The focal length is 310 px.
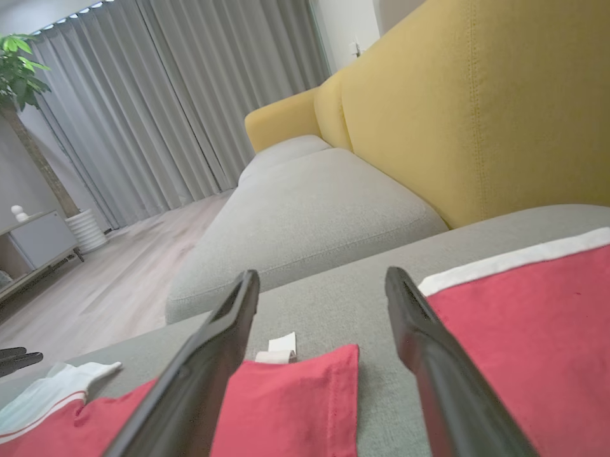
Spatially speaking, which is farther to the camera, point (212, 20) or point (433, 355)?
point (212, 20)

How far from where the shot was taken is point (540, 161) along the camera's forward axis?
1.487ft

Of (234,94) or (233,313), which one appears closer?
(233,313)

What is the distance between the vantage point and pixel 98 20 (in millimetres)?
3046

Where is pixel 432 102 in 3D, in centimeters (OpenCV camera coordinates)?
(21.4, -21.1, 53.2)

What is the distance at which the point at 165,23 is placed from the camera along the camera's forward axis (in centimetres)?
308.9

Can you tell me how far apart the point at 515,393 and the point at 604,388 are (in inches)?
1.42

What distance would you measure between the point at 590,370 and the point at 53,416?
0.392m

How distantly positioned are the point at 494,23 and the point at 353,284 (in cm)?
38.7

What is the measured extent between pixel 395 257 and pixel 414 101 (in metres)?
0.372

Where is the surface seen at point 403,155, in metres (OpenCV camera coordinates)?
(0.232, -0.171, 0.745)

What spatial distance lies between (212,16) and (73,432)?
11.933ft

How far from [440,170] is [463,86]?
149 millimetres

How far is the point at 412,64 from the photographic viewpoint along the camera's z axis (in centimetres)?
57.3

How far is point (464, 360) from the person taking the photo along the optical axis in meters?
0.067

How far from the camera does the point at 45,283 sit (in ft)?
8.133

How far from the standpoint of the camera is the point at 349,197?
0.675 meters

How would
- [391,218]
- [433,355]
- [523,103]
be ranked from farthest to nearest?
[391,218], [523,103], [433,355]

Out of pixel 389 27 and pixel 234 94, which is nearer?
pixel 389 27

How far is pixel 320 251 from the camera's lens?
0.540m

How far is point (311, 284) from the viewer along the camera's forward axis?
379mm

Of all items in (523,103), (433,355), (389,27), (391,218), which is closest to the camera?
(433,355)

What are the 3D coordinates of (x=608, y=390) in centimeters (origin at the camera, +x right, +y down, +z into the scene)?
(13.3, 7.1, 12.1)
